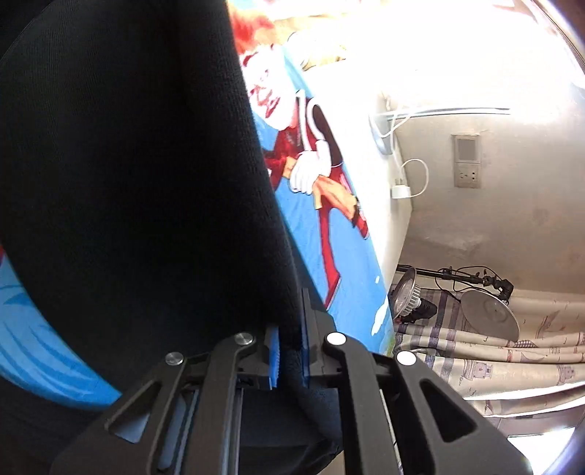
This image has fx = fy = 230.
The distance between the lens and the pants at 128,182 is 8 centimeters.
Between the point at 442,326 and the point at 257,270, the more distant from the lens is the point at 442,326.
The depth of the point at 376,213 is 41 centimeters.
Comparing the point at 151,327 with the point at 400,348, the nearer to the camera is the point at 151,327.
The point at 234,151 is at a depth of 8 centimeters.
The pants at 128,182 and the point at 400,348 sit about 72 centimeters from each other.
